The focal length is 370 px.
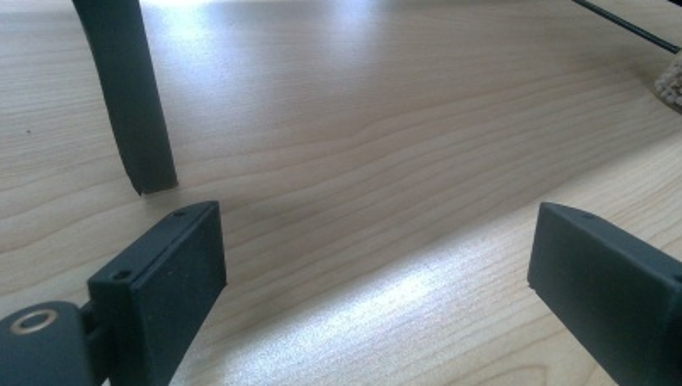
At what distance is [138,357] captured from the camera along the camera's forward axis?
60mm

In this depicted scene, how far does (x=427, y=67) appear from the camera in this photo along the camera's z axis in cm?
23.8

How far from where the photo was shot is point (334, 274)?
0.416 feet

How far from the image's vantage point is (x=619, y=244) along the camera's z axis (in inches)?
2.37

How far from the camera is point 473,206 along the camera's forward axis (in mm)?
161

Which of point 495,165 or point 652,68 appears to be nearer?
point 495,165

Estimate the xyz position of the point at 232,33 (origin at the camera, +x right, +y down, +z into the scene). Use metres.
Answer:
(-0.066, -0.097, 0.222)

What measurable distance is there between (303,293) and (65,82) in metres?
0.149

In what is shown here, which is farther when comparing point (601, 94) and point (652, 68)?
point (652, 68)

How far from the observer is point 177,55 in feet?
0.647

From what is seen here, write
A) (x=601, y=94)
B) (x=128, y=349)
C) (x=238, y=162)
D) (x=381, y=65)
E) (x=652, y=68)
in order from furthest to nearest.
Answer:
(x=652, y=68) → (x=601, y=94) → (x=381, y=65) → (x=238, y=162) → (x=128, y=349)

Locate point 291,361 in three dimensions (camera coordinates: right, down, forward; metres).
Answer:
(-0.014, 0.049, 0.106)

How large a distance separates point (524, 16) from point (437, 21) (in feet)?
0.346

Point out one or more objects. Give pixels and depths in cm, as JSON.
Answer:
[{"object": "table", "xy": [368, 145], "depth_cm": 17.5}]

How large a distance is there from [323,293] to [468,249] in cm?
6.2

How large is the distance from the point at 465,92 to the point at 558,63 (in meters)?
0.113

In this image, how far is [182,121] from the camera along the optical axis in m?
0.164

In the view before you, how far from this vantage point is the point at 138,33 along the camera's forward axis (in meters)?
0.093
